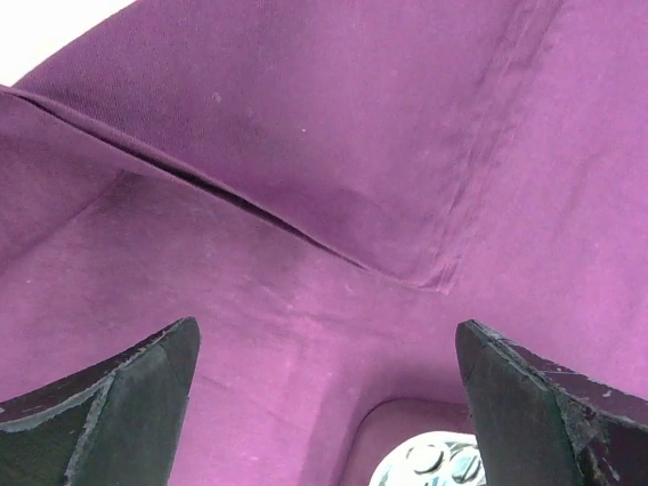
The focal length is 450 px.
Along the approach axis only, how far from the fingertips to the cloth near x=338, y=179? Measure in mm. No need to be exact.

Approximately 86 mm

